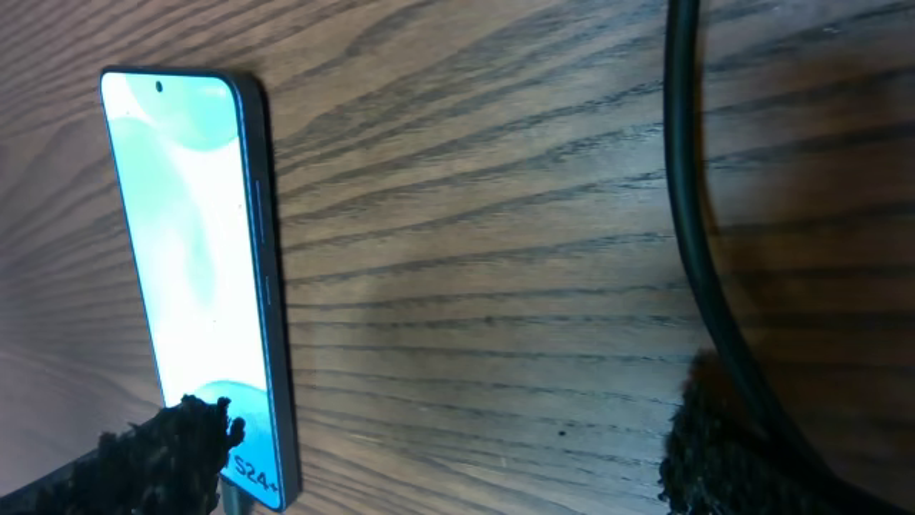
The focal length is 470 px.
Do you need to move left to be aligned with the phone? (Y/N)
Y.

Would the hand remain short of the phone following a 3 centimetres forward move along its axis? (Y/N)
Y.

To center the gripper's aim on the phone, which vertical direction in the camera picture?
Shift up, then it points at the phone.

